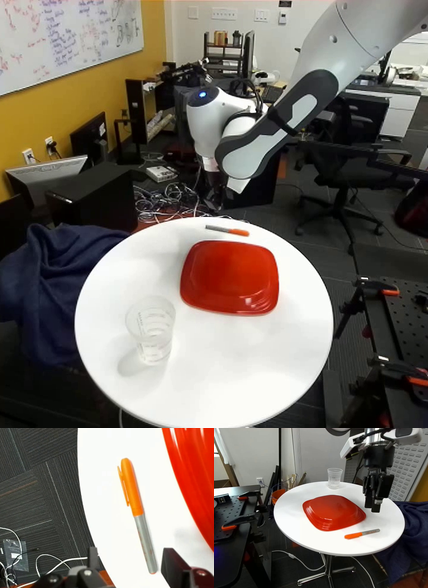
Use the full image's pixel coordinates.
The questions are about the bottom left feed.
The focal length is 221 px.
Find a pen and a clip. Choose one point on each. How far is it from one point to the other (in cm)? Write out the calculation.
Pen: pixel (138, 513), depth ≈ 25.7 cm
Clip: pixel (123, 486), depth ≈ 25.6 cm
Gap in the image plane ≈ 3.5 cm
Depth gap = 25.7 - 25.6 = 0.1 cm
Distance = sqrt(gap in the image plane^2 + depth gap^2) = sqrt(3.5^2 + 0.1^2) = 3.5 cm
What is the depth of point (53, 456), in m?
1.030
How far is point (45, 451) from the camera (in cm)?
103.7
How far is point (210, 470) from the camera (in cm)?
21.2
